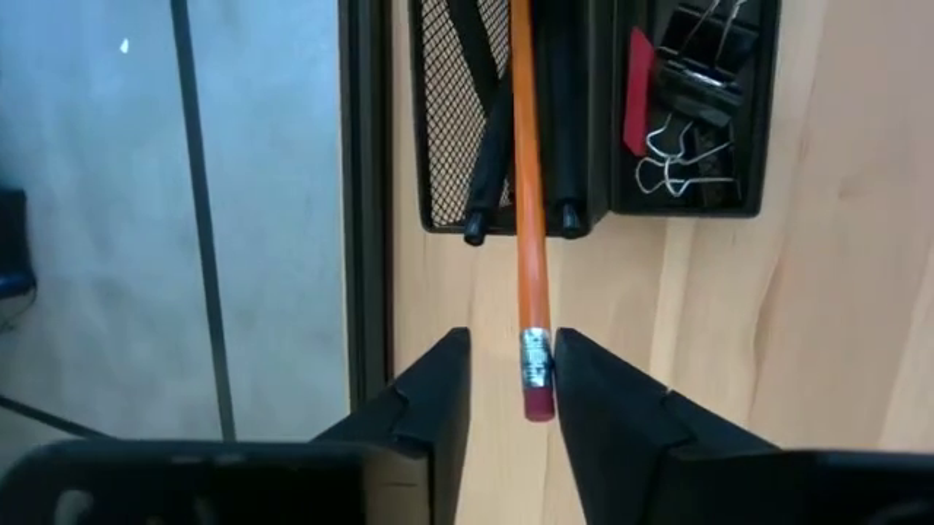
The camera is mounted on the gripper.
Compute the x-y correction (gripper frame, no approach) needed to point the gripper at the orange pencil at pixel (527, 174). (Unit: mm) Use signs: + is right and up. 4, 37
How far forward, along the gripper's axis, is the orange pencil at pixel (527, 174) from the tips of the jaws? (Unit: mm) 22
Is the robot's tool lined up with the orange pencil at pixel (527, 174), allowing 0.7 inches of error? no
